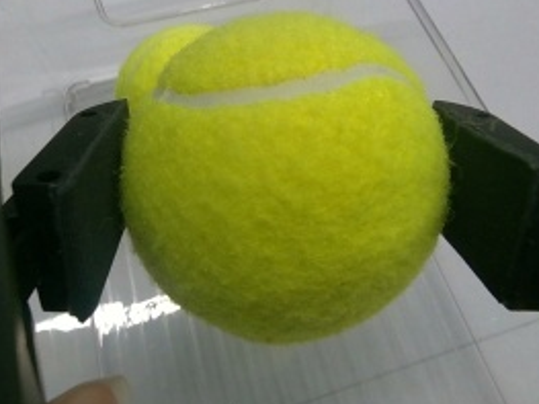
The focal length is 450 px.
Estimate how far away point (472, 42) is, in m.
0.26
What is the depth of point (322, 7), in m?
0.26
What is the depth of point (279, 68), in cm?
8.1
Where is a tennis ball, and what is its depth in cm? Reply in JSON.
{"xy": [283, 181], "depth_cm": 7.5}
